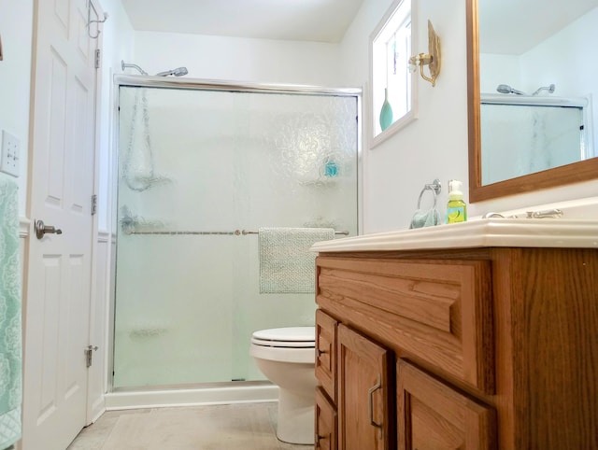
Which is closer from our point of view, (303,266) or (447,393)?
(447,393)

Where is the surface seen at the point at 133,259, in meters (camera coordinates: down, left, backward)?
(0.19, 0.92, -2.46)

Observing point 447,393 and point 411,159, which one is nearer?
point 447,393

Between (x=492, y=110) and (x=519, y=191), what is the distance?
0.31 m

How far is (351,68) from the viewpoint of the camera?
9.67ft

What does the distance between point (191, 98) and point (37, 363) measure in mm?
1650

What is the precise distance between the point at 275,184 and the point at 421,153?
1046 millimetres

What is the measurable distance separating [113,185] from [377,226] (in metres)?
1.46

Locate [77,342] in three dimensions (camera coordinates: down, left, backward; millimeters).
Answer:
(504, 953, -1901)

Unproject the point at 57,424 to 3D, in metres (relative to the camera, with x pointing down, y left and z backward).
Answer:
(0.76, 0.92, -1.68)

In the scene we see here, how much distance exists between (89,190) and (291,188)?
1.11m

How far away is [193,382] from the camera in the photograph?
2.47 m

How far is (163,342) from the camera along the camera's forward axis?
249 cm

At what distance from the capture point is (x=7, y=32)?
1.28 metres

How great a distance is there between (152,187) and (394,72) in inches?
58.2

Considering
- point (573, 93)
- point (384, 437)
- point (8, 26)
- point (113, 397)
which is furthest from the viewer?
point (113, 397)

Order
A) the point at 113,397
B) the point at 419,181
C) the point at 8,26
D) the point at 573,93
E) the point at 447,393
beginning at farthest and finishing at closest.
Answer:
1. the point at 113,397
2. the point at 419,181
3. the point at 8,26
4. the point at 573,93
5. the point at 447,393

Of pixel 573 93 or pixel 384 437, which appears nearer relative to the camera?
pixel 384 437

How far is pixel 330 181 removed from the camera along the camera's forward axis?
268 centimetres

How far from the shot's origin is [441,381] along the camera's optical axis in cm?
64

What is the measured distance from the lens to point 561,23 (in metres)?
1.07

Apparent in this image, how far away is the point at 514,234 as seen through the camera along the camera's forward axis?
500mm

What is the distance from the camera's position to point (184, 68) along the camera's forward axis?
2.78 metres
